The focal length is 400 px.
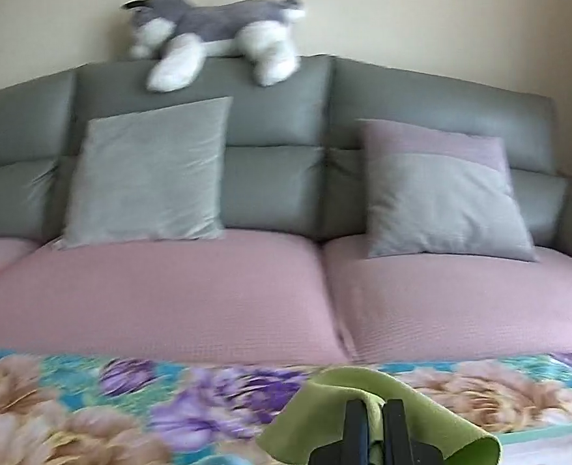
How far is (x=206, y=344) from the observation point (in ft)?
1.64

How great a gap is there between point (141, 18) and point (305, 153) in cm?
71.2

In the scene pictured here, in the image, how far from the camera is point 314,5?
1220 millimetres

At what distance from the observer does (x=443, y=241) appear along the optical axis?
0.81 meters

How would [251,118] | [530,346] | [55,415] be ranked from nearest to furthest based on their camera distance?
[55,415]
[530,346]
[251,118]

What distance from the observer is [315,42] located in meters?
1.25

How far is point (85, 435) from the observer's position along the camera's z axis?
325mm

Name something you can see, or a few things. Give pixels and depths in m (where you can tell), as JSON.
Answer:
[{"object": "plush husky", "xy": [214, 33], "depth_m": 1.079}, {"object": "light green cloth", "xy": [435, 434]}, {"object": "sofa", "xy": [240, 304], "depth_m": 0.598}, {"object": "floral-covered table", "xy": [44, 447], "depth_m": 0.299}]

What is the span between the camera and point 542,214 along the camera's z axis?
102.2 centimetres

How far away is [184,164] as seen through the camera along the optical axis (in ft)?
2.98

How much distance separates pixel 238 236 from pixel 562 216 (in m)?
0.96

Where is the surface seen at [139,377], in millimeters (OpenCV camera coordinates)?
(-175, 156, 419)

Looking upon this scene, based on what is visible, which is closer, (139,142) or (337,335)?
(337,335)

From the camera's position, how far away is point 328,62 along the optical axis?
1132 millimetres

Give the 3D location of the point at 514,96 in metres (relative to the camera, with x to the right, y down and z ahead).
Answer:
(0.722, -0.489, 1.127)

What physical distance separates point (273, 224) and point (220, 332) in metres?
0.51

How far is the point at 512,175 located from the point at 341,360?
0.89 m

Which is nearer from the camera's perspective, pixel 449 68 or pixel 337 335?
pixel 337 335
